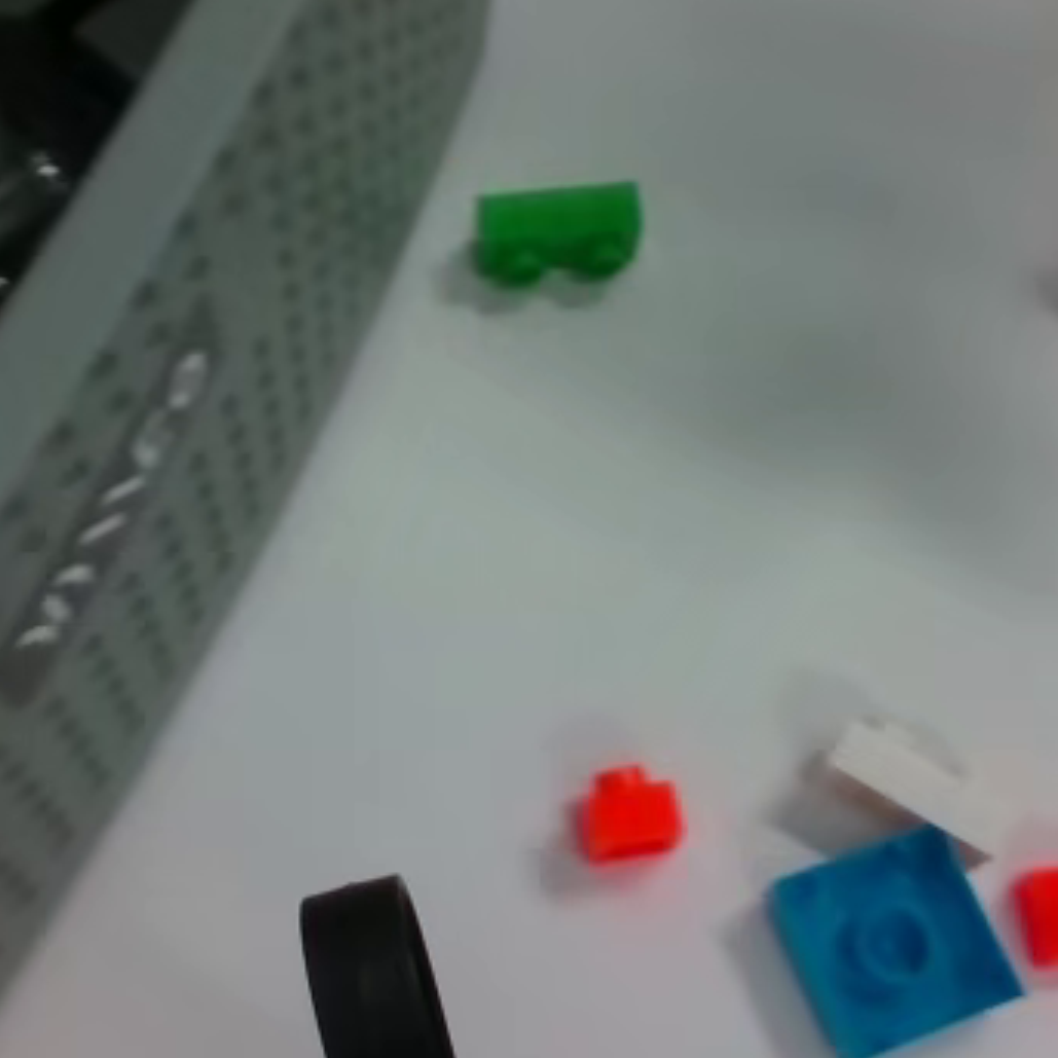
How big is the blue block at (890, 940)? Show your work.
True size: about 3.1 cm
Edge pixels: (853, 852), (928, 1031)
Apparent size = sqrt((928 - 853)^2 + (1031 - 852)^2) = 194 px
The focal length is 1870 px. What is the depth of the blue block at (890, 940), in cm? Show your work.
Depth = focal length * true size / apparent size = 1870 * 3.1 / 194 = 29.9 cm
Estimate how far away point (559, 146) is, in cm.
38.2
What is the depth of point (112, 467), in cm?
23.6
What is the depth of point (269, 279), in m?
0.267
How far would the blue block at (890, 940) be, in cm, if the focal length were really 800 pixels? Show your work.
Depth = focal length * true size / apparent size = 800 * 3.1 / 194 = 12.8 cm
